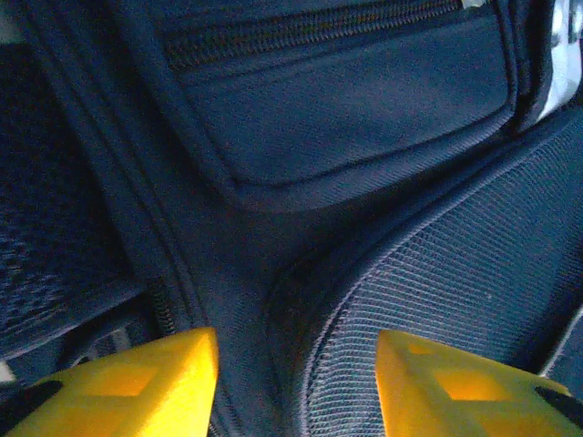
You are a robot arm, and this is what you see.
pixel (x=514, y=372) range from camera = 7 centimeters
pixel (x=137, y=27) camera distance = 7 centimeters
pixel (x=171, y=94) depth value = 8 centimeters
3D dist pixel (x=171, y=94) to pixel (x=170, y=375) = 6 centimeters
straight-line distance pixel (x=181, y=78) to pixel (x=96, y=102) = 2 centimeters
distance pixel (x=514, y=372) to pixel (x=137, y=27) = 10 centimeters
